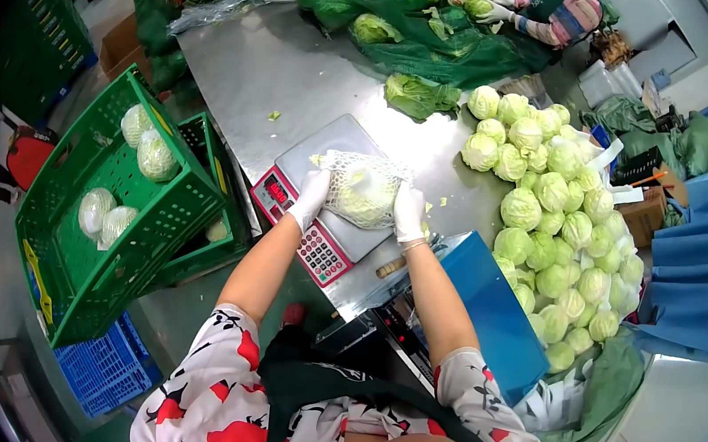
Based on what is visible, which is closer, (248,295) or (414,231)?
(248,295)

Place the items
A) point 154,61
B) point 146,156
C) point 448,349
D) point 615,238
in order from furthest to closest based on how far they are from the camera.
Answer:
point 154,61, point 615,238, point 146,156, point 448,349

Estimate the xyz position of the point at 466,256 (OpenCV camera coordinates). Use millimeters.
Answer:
(248, 78, 563)

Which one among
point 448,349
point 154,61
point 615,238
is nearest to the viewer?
point 448,349

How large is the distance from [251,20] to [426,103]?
0.748 meters

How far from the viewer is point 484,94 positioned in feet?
2.448

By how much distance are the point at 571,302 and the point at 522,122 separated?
61.2 centimetres

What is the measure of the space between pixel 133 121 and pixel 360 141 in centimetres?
59.0

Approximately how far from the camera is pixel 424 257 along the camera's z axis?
0.468 m

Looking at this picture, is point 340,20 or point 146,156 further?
point 340,20

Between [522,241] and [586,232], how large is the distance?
27.9 cm

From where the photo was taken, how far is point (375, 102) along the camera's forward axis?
779mm

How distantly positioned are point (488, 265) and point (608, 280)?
0.646 metres

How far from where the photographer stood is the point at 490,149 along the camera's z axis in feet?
2.295

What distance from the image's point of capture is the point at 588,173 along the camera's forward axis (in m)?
0.652

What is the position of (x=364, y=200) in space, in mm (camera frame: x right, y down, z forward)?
(18, -38, 493)

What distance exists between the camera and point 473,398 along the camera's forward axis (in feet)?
0.835

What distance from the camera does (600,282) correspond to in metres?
0.617

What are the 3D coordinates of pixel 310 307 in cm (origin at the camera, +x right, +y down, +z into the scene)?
(-22.3, 44.4, 133.6)

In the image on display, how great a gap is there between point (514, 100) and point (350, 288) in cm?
75.0

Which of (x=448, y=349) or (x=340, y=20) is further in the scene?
(x=340, y=20)

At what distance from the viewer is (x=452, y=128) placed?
0.821 metres

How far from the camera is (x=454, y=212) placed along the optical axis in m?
0.773
